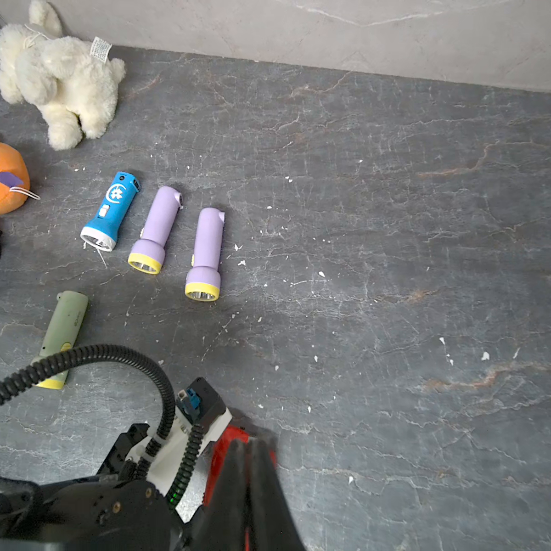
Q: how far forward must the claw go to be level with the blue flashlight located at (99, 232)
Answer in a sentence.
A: Counting only the direction the gripper points, the blue flashlight located at (99, 232) is ahead of the jaw tips by 0.355 meters.
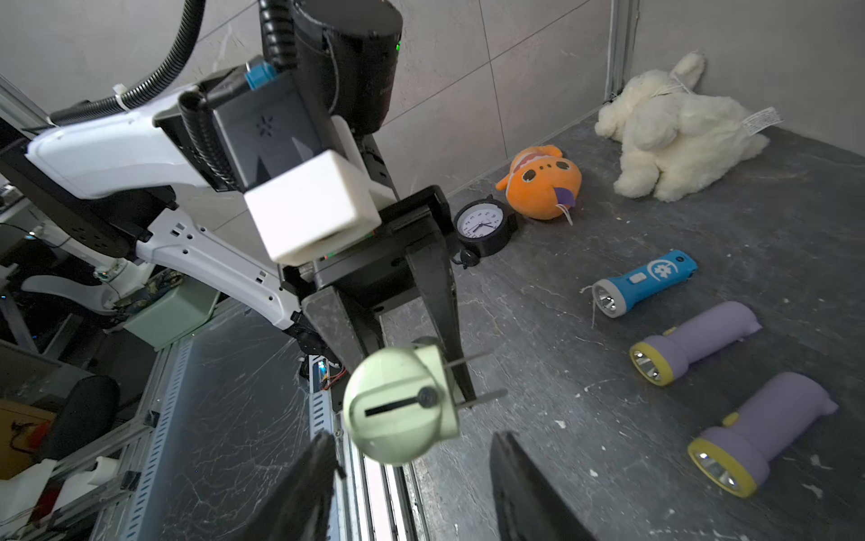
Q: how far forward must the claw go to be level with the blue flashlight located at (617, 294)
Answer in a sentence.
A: Counting only the direction the gripper points, the blue flashlight located at (617, 294) is ahead of the jaw tips by 0.267 meters.
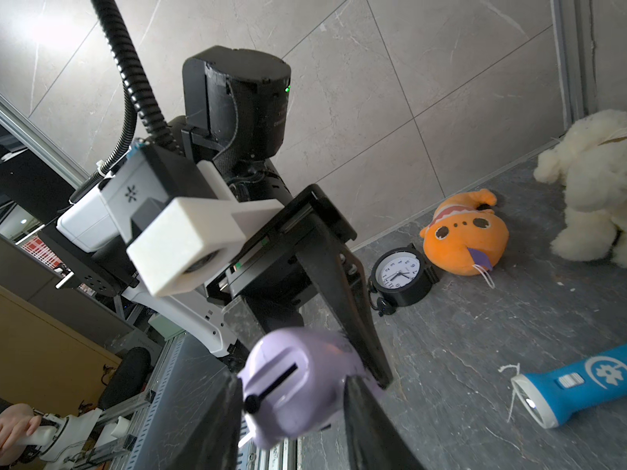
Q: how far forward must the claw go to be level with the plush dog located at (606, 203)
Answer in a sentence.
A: Counting only the direction the gripper points, the plush dog located at (606, 203) is ahead of the jaw tips by 0.232 meters.
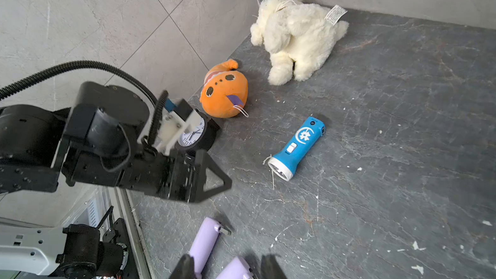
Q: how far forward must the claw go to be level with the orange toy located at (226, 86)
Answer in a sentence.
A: Counting only the direction the gripper points, the orange toy located at (226, 86) is ahead of the jaw tips by 0.401 meters.
